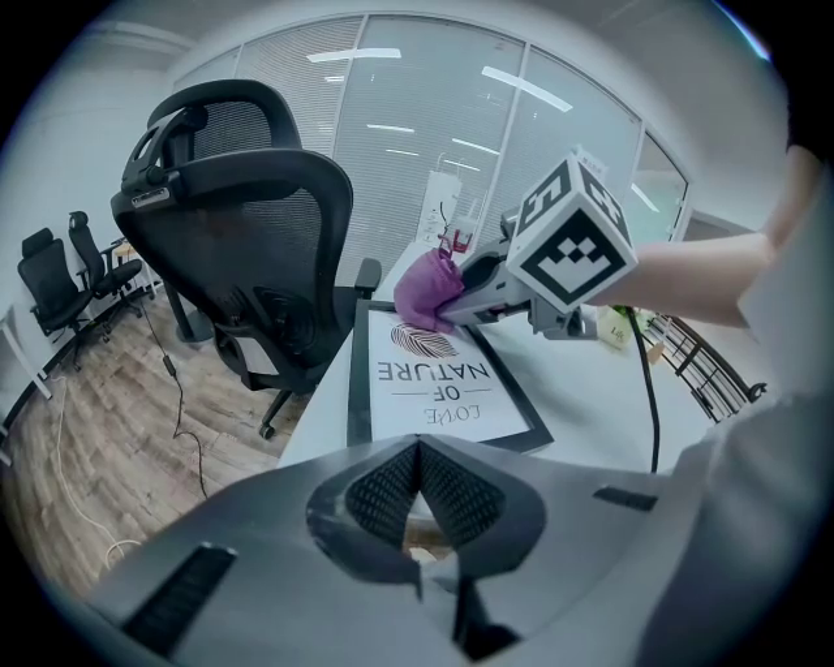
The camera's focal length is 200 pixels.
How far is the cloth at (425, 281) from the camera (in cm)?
22.2
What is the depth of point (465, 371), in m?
0.184
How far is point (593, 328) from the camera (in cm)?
16.8
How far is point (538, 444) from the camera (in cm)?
13.1
